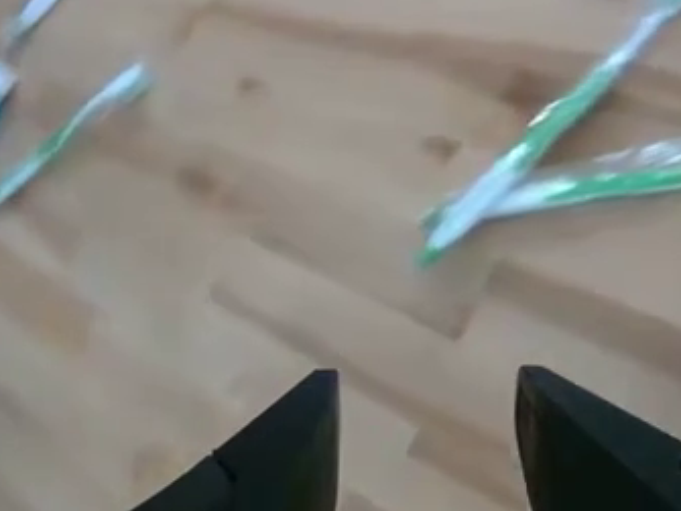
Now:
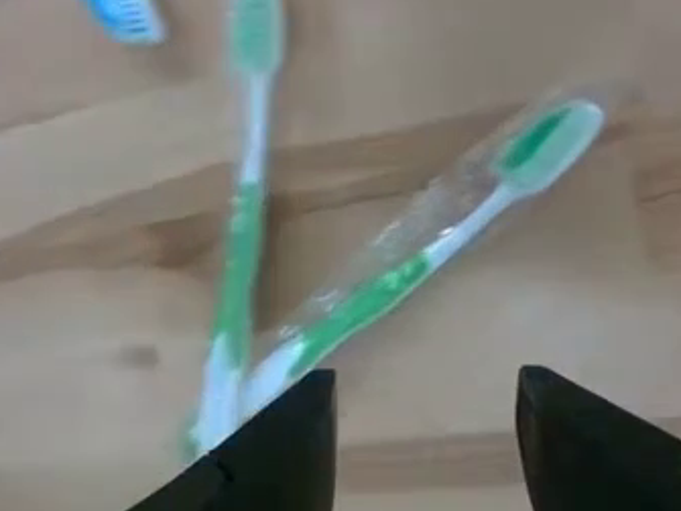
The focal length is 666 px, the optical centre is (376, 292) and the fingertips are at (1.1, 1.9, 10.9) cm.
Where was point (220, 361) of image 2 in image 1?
[496, 175]
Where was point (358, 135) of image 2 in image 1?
out of view
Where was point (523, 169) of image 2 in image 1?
out of view
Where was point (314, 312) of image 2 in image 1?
[587, 170]
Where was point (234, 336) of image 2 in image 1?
[519, 163]
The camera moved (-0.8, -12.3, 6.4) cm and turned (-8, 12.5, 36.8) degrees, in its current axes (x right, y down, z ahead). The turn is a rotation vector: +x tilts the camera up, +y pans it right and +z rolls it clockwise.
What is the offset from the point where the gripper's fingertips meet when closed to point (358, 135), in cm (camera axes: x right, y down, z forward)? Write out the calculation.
Same point in image 1: out of view, so can't triangulate
Depth by eye ≈ 21.1 cm
Right of the camera = (x - centre x) * depth / focal length = (358 - 376) * 21.1 / 666 = -0.6 cm
Down from the camera = (y - centre y) * depth / focal length = (135 - 292) * 21.1 / 666 = -5.0 cm
Offset = (right, down, depth) - fingertips = (-0.6, -5.0, 21.1) - (1.1, 1.9, 10.9) = (-1.7, -6.9, 10.2) cm
Between the fingers? no
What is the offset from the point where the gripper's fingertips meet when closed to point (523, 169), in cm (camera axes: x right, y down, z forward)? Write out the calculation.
Same point in image 1: out of view, so can't triangulate
Depth by eye ≈ 19.4 cm
Right of the camera = (x - centre x) * depth / focal length = (523 - 376) * 19.4 / 666 = 4.3 cm
Down from the camera = (y - centre y) * depth / focal length = (169 - 292) * 19.4 / 666 = -3.6 cm
Offset = (right, down, depth) - fingertips = (4.3, -3.6, 19.4) - (1.1, 1.9, 10.9) = (3.2, -5.5, 8.5) cm
Between the fingers? no
